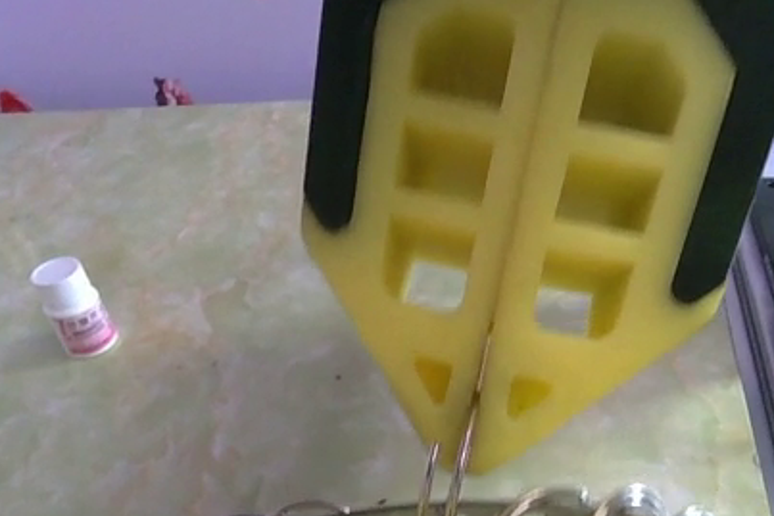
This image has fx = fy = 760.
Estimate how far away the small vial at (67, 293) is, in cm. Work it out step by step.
True span ≈ 5.6 cm
Edges: (50, 259), (97, 353)
Apparent span = √((97 - 50)² + (353 - 259)²) = 105 px
Distance = focal length · true span / apparent span = 760 · 5.6 / 105 = 40.5 cm
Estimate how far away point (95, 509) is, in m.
0.337
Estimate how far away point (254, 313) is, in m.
0.434
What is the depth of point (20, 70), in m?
0.732
